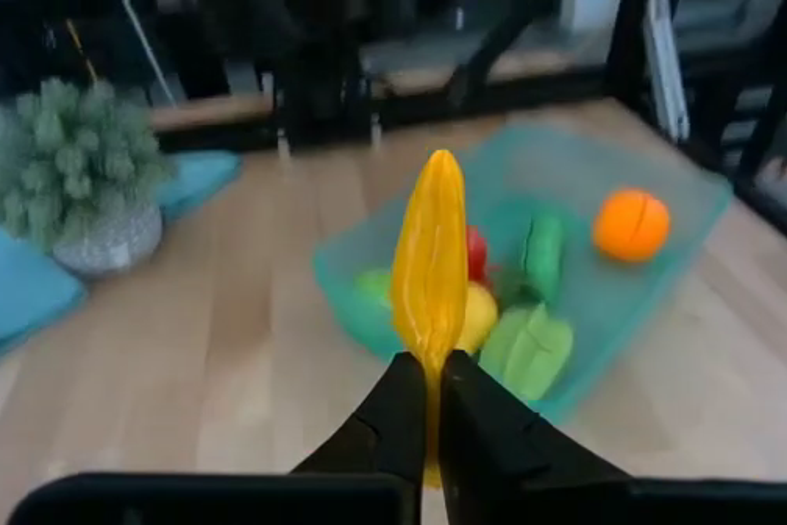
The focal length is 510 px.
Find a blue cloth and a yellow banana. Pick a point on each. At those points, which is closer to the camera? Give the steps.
Blue cloth: at (8, 291), depth: about 41.3 cm
Yellow banana: at (431, 250), depth: about 11.0 cm
Comparison: 11.0 < 41.3
Closer: yellow banana
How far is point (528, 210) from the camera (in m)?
0.461
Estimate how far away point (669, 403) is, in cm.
30.8
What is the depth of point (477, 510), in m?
0.073
